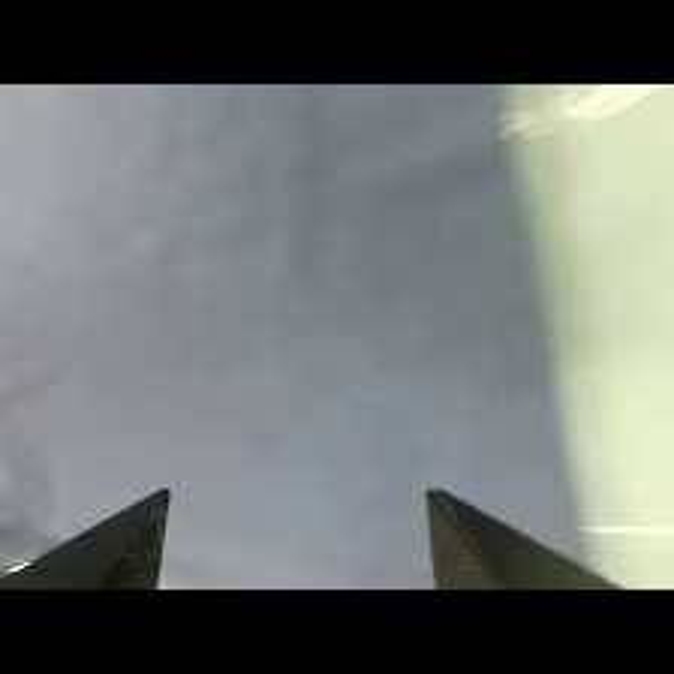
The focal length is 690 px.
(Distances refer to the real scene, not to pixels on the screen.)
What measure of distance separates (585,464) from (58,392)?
0.292 metres

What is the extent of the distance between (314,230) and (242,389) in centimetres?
8.1

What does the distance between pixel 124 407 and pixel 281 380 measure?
115 mm

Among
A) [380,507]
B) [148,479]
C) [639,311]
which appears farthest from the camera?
[148,479]

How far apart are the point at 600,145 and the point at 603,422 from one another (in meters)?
0.077

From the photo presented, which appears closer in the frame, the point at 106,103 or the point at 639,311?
the point at 639,311

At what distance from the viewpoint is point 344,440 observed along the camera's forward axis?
26.5cm

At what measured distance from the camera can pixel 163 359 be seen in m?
0.323

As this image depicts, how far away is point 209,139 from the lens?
0.266 meters

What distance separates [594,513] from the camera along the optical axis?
210 mm

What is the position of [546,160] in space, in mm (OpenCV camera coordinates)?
(69, -58, 189)

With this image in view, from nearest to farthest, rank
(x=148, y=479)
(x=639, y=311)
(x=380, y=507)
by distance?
1. (x=639, y=311)
2. (x=380, y=507)
3. (x=148, y=479)

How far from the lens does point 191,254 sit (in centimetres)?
29.1

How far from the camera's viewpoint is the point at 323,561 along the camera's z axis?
0.956ft

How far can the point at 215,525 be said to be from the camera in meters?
0.334

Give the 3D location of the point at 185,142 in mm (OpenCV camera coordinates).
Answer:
(-43, -92, 275)

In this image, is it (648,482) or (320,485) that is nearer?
(648,482)

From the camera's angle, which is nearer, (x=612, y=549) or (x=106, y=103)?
(x=612, y=549)

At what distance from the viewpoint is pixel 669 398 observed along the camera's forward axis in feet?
0.618

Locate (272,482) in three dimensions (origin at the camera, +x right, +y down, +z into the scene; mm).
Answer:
(-9, 47, 299)

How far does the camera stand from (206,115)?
0.263m

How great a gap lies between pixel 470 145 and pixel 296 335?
97 millimetres
